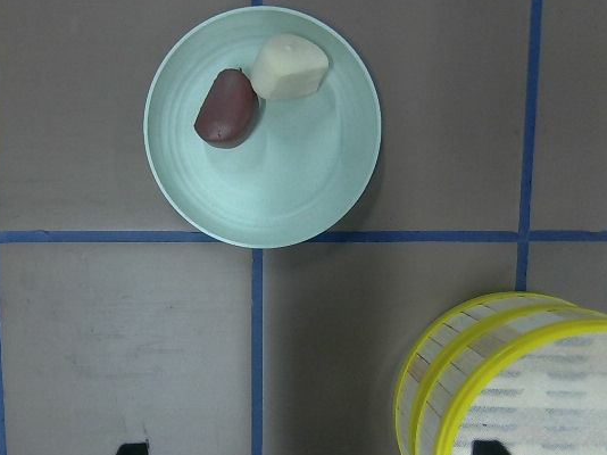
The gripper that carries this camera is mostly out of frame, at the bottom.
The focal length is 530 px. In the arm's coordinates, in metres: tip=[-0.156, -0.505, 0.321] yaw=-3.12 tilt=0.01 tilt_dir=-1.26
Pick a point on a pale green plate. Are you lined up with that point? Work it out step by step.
Pale green plate: at (274, 191)
Going straight down, the gripper lands at: (280, 294)
Error right in the picture ≈ -0.004 m
Error up in the picture ≈ 0.094 m
Picture right, in the arm's axes = (cos(yaw), sin(yaw)) = (cos(-3.12), sin(-3.12)) = (-1.000, -0.022)
Picture up, in the arm's axes = (-sin(yaw), cos(yaw)) = (0.022, -1.000)
Move = error right × picture right + error up × picture up = -0.004 × (-1.000, -0.022) + 0.094 × (0.022, -1.000) = (0.006, -0.094) m
New position = tip + move = (-0.156, -0.505) + (0.006, -0.094) = (-0.150, -0.599) m
Length of the move = √(0.006² + (-0.094)²) = 0.094 m
Lined up (within 0.02 m)? 0.094 ≥ 0.02, so no
